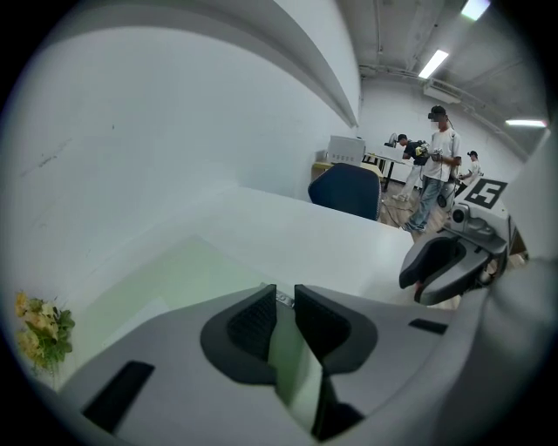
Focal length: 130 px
Report the point-to-point distance between point (370, 199) and point (320, 200). I need it in cm. -> Looks like 29.3 cm.
Which object has the greater depth, point (337, 232) or point (347, 113)? -> Point (347, 113).
Range to point (328, 246), in cm? -> 24.1 cm from the camera.
